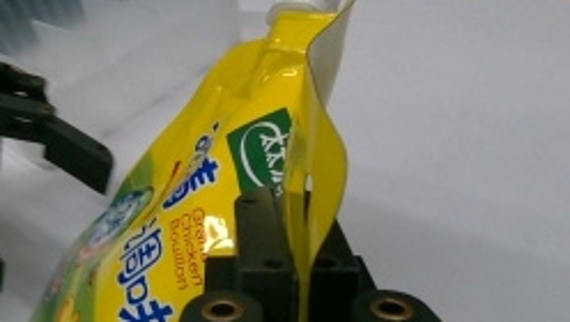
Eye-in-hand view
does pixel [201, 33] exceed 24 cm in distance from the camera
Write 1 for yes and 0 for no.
1

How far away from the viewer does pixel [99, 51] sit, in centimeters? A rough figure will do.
Roughly 48 cm from the viewpoint.

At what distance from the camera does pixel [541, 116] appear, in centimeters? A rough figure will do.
29 cm.

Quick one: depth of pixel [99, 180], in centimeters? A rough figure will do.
The camera is 23 cm from pixel [99, 180].

